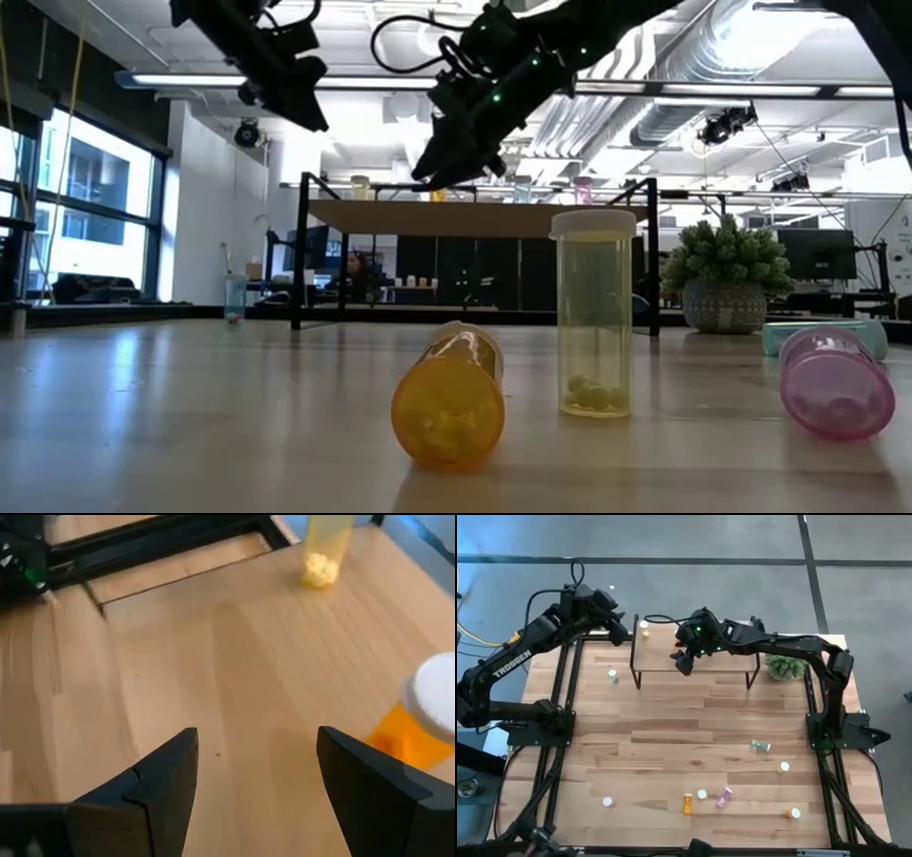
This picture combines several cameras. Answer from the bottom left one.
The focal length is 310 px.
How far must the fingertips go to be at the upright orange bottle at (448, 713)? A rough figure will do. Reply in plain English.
Estimated at 2 inches.
